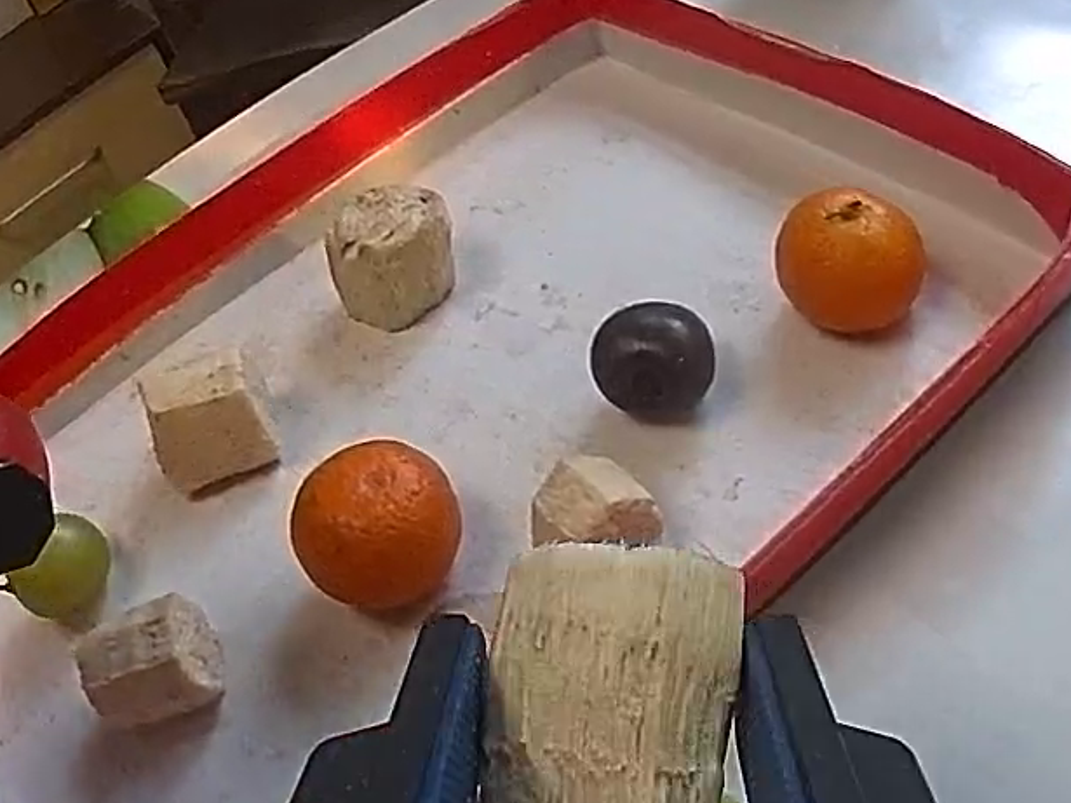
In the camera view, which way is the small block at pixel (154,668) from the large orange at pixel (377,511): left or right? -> Left
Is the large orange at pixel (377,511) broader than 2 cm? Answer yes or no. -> Yes
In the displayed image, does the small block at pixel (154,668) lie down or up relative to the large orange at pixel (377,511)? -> Down
